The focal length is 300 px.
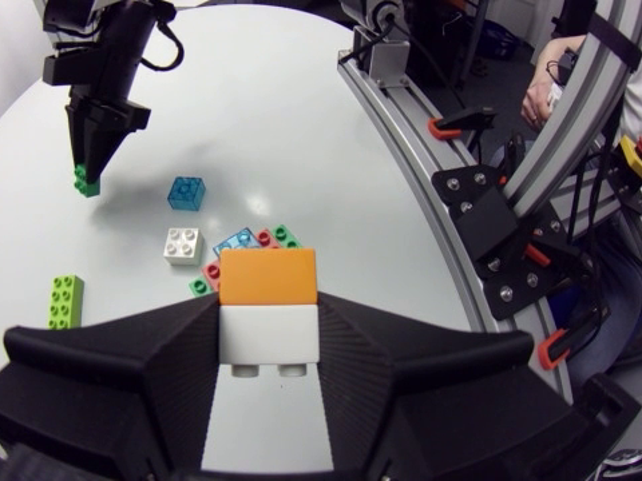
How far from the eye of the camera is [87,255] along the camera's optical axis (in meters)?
0.264

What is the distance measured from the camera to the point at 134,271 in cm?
26.3

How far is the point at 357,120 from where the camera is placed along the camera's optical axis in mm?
385

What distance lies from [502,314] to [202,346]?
24.5 cm

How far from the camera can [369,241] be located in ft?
0.982

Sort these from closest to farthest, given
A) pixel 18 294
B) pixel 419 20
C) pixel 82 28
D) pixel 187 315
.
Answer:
pixel 187 315 → pixel 82 28 → pixel 18 294 → pixel 419 20

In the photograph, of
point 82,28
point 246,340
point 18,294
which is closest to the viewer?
point 246,340

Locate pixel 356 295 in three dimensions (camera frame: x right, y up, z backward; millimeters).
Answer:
(33, -50, -272)

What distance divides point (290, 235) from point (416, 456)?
0.228m

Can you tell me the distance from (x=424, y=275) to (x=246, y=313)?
0.232 meters

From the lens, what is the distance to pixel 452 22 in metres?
1.189

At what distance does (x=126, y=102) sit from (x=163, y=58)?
1.268 feet

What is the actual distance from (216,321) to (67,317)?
9.99 inches

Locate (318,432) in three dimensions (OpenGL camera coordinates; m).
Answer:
(0.005, -0.156, -0.213)

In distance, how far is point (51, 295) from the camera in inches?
8.48

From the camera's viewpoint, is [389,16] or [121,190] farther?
[121,190]

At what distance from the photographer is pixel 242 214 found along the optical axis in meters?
0.305

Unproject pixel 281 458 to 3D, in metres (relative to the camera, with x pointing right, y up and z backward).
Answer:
(-0.023, -0.179, -0.200)

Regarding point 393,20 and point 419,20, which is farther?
point 419,20

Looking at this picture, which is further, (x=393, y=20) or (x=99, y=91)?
(x=393, y=20)

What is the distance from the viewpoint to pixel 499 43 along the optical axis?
6.014 ft

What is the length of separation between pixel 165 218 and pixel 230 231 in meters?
0.078

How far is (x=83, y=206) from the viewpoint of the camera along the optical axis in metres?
0.294
